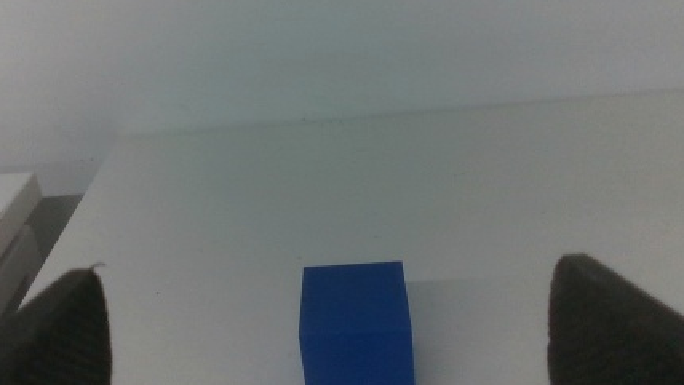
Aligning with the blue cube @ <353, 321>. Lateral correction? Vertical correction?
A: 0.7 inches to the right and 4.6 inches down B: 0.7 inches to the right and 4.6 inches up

A

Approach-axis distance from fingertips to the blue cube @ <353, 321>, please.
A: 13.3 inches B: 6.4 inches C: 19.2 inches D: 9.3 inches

B

